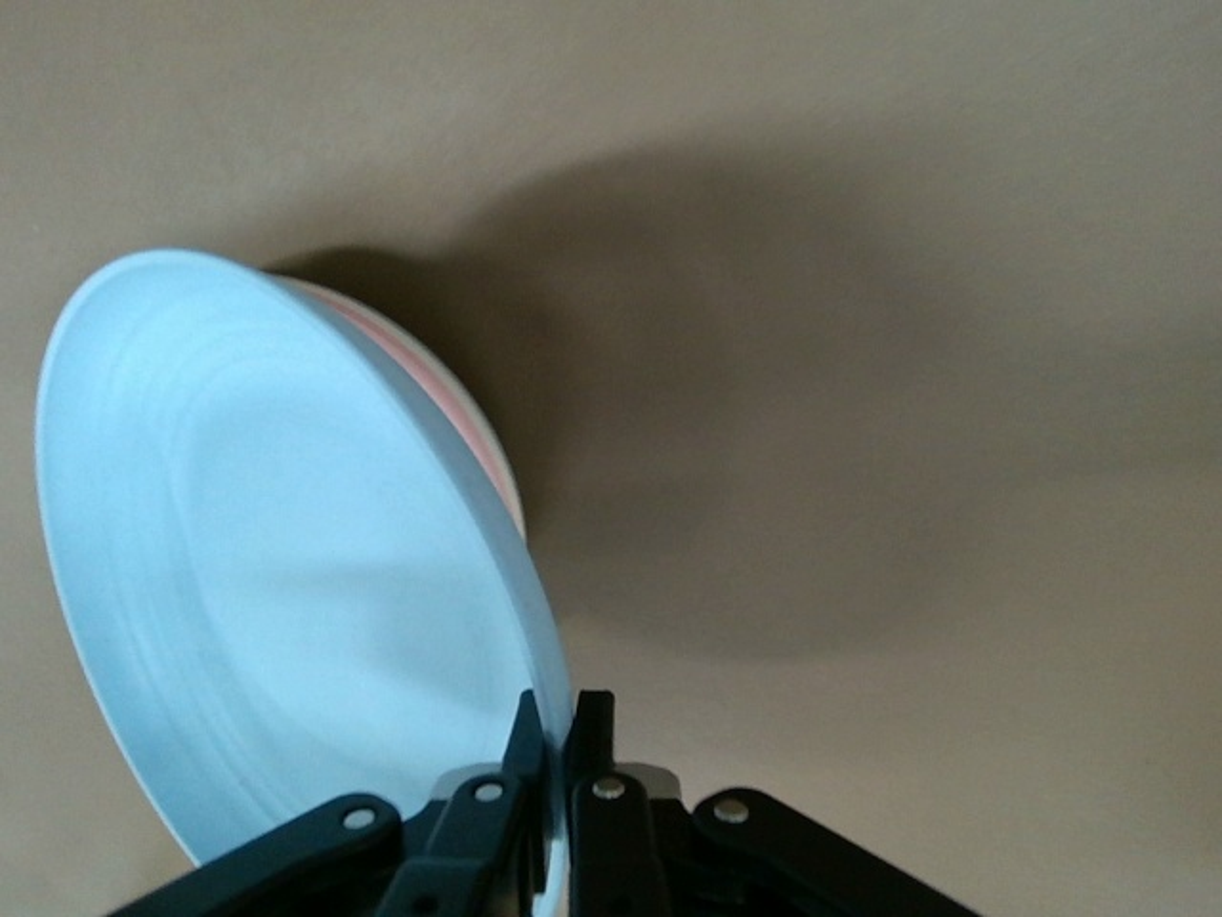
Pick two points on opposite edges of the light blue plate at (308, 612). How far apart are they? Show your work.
Actual span ≈ 16.5 cm
Opposite edges: (139, 255), (395, 804)
Span in the image = √((395 - 139)² + (804 - 255)²) = 606 px
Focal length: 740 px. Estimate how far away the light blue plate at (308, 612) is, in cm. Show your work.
Distance from the camera = focal length · actual span / span in the image = 740 · 16.5 / 606 = 20.1 cm
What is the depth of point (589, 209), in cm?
23.9
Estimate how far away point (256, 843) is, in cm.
10.5
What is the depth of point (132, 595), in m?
0.226
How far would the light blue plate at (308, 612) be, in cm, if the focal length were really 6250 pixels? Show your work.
Distance from the camera = focal length · actual span / span in the image = 6250 · 16.5 / 606 = 170.2 cm
